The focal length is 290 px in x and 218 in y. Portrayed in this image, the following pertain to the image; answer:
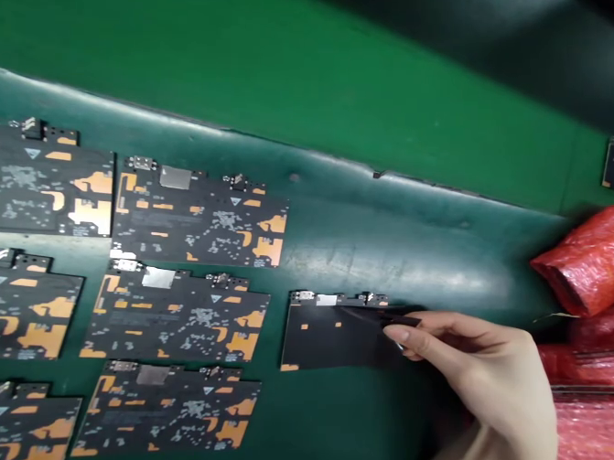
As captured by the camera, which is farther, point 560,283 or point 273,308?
point 560,283

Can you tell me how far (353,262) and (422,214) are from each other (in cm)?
7.5

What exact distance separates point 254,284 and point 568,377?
0.865ft

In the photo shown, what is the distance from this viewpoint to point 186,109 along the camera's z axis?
0.19m

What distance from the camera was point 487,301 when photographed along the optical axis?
0.25 meters

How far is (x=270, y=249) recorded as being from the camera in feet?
0.61

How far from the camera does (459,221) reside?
0.787 feet

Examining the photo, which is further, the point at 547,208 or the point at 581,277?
the point at 547,208

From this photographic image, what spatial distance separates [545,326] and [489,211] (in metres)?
0.17

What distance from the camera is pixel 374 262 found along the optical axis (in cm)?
21.4

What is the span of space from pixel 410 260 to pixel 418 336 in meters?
0.07

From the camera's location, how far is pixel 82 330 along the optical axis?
0.15 meters

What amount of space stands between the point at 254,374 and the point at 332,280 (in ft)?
0.32

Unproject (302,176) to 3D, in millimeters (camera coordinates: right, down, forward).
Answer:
(-2, -45, 194)

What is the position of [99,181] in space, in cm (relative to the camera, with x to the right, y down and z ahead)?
(-10.7, -3.2, 15.6)

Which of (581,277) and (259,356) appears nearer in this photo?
(259,356)

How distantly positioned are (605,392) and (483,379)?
121mm

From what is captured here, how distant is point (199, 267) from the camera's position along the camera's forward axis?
172mm

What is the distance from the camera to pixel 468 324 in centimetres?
18.6

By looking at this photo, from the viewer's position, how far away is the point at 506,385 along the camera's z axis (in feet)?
0.51

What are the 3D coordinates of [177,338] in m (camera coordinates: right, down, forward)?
(-0.077, 0.086, 0.166)

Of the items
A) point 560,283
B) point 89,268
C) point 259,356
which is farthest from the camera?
point 560,283

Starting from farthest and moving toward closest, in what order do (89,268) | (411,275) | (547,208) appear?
(547,208) > (411,275) > (89,268)
